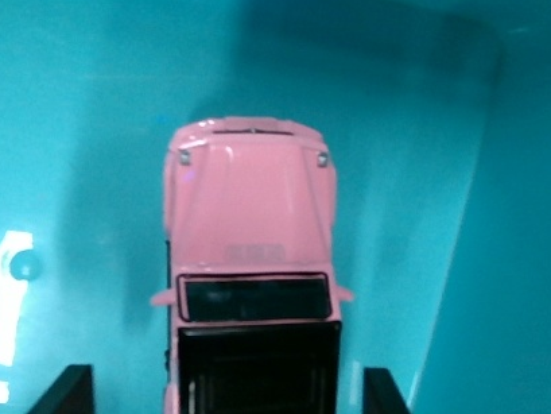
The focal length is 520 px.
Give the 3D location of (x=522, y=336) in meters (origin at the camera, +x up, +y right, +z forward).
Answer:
(-0.040, 0.075, 0.161)

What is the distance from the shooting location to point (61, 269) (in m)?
0.17

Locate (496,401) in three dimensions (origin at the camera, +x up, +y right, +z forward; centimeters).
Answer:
(-6.1, 6.9, 16.5)

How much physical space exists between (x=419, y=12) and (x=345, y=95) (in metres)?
0.04

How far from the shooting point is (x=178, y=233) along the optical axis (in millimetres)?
137

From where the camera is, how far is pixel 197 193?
0.14 metres

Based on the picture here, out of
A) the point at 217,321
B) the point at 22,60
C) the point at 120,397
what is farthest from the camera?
the point at 120,397

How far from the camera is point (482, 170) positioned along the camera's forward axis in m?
0.19

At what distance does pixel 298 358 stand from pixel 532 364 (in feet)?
0.24

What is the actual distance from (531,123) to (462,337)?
7.7 cm

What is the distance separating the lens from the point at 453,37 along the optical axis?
18.0 cm

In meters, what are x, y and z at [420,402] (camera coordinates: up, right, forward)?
(-0.075, 0.056, 0.202)

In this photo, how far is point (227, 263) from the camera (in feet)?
0.45

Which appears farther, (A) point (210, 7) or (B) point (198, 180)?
(A) point (210, 7)

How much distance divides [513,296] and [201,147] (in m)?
0.11

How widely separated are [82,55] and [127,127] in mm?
25

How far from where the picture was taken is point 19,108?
158 mm

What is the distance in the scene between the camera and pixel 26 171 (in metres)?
0.16

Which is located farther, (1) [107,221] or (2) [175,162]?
(1) [107,221]

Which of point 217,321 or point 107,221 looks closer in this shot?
point 217,321

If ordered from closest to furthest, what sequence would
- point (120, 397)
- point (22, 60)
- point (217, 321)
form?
point (217, 321)
point (22, 60)
point (120, 397)

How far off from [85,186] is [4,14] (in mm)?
56

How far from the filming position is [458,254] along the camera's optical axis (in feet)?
0.64
